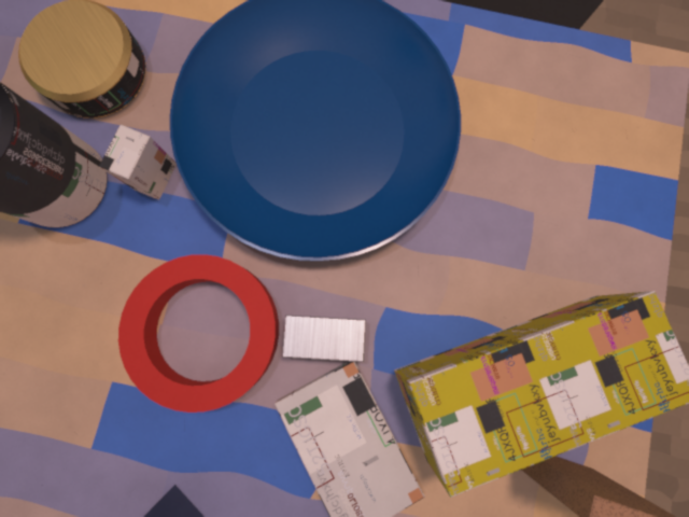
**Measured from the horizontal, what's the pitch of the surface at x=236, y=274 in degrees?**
0

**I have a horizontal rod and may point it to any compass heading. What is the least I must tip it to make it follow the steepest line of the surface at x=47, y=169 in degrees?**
90

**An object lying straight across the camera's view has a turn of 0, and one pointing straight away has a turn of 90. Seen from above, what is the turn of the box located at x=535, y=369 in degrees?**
20

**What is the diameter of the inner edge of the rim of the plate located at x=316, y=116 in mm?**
219

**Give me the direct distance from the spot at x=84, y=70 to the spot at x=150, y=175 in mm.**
95

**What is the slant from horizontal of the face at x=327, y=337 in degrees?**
0

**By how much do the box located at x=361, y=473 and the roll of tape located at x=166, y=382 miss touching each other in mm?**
20

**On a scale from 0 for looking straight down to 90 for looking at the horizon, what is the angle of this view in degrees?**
8

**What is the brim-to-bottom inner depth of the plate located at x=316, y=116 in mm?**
25

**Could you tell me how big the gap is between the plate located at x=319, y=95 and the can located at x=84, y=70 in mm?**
38

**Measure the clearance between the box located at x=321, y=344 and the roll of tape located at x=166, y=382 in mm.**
6

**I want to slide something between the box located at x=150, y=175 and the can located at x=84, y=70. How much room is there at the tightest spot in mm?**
44

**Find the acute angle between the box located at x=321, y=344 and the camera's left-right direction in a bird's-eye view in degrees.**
3

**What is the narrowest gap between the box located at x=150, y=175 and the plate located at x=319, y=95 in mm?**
6

